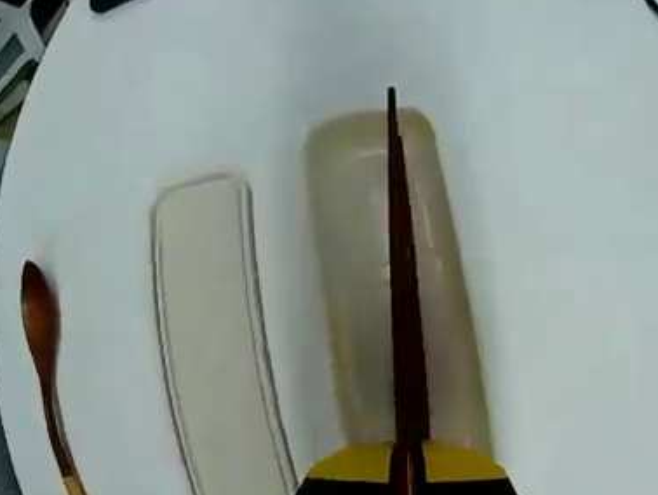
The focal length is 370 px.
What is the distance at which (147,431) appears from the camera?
15.6 cm

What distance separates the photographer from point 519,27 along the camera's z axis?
0.543ft

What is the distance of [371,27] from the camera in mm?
181

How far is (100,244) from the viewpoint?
184 millimetres

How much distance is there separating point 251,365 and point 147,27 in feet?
0.857

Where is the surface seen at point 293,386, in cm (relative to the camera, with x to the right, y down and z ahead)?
(-1.6, 5.7, 14.6)

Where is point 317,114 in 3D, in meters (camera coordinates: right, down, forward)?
(-0.007, -0.065, 0.173)

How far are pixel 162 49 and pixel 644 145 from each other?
30.4 centimetres

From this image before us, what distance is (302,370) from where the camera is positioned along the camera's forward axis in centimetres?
14.7

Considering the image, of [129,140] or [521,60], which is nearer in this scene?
[521,60]

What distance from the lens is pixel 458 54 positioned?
0.167 m

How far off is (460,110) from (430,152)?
0.094 feet

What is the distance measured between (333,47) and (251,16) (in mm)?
70

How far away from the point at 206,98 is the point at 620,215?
0.737 feet

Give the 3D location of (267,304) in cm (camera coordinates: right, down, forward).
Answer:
(-2.7, 2.4, 15.6)

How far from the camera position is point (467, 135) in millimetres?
156

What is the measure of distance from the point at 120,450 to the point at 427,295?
7.18 inches

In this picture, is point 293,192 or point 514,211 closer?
point 514,211

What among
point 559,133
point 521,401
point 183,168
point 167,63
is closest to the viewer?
point 521,401

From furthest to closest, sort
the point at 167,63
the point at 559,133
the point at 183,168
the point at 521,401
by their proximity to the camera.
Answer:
the point at 167,63
the point at 183,168
the point at 559,133
the point at 521,401

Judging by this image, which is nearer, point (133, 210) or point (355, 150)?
point (355, 150)

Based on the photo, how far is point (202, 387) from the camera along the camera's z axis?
154 mm

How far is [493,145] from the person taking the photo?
6.01 inches
